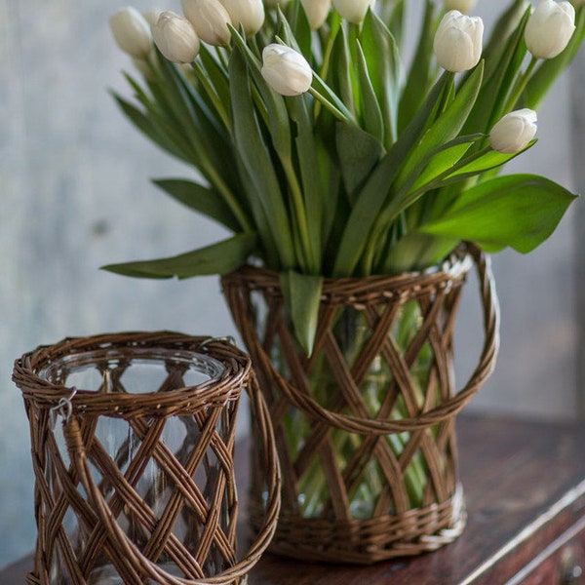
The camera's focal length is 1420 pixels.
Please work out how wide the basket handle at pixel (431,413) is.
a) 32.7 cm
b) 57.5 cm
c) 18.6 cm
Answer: c) 18.6 cm
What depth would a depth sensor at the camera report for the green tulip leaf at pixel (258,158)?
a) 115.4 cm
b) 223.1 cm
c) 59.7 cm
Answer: a) 115.4 cm
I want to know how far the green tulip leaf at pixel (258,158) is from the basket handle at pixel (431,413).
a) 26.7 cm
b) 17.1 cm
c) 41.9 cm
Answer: a) 26.7 cm
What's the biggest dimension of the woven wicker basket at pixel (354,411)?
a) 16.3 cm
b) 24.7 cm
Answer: b) 24.7 cm
